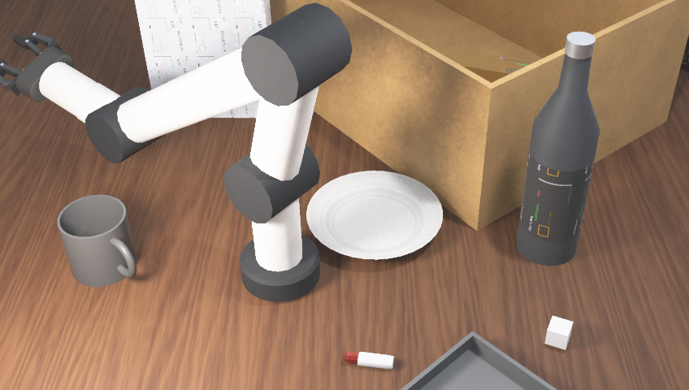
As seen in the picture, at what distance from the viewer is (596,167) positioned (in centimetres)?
126.3

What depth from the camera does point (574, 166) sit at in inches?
39.80

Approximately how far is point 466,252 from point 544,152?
0.186 meters

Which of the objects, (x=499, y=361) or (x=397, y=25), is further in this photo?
(x=397, y=25)

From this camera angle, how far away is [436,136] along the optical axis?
1150 millimetres

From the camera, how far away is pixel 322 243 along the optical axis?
1118mm

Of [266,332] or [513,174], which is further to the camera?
[513,174]

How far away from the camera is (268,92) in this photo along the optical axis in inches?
33.98

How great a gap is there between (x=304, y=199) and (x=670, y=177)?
1.689 ft

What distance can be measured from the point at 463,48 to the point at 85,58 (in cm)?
65.3

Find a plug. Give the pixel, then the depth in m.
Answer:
(370, 359), 0.984 m

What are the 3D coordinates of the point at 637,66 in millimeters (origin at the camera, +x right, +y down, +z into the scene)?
(400, -176, 1209)

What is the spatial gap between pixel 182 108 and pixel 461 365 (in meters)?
0.429

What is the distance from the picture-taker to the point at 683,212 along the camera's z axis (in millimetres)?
1184

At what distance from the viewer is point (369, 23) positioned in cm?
117.0

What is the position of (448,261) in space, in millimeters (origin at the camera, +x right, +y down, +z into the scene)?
(131, 84, 1120)

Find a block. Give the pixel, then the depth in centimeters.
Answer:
[558,332], 99.3 centimeters

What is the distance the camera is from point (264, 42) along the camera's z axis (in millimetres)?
828

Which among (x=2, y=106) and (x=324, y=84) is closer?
(x=324, y=84)
